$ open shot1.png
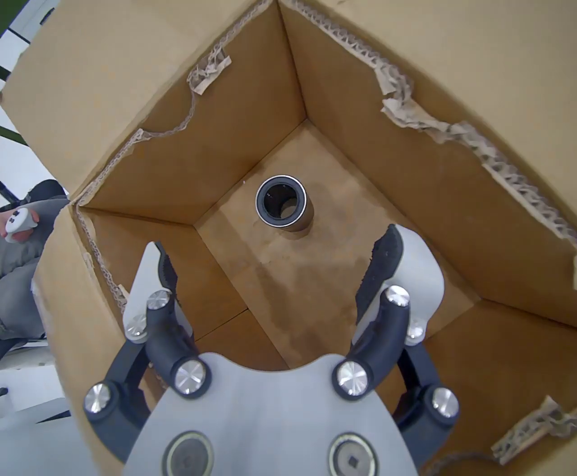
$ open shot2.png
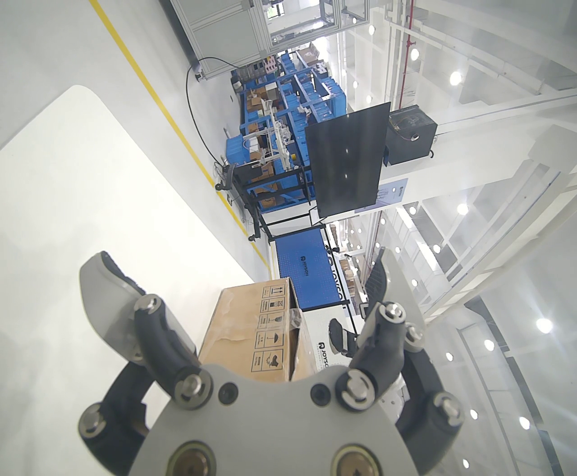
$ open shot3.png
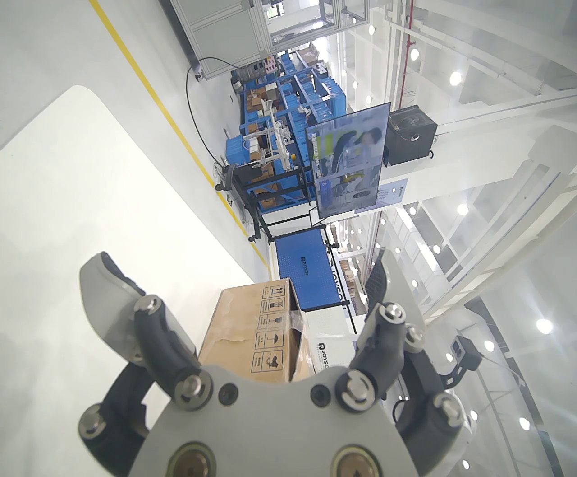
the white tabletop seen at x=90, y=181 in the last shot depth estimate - 235 millimeters.
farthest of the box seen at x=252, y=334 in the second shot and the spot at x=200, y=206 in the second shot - The spot at x=200, y=206 in the second shot.
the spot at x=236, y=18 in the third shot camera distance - 2108 millimeters.
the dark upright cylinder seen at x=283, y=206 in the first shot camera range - 253 millimeters.
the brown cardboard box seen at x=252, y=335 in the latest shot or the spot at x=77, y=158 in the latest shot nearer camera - The spot at x=77, y=158 in the latest shot.
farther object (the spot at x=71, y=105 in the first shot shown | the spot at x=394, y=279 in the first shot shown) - The spot at x=71, y=105 in the first shot shown.
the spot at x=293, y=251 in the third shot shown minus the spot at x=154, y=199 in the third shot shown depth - 3781 millimeters.
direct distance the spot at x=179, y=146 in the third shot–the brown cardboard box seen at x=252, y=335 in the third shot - 1788 millimeters.
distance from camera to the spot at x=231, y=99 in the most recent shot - 3980 millimeters.
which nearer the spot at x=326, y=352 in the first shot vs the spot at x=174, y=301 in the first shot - The spot at x=174, y=301 in the first shot.
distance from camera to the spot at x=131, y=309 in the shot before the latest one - 79 millimeters.
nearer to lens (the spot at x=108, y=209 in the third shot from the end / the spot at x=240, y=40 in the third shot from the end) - The spot at x=240, y=40 in the third shot from the end.
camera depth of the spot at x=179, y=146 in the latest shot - 1703 millimeters.
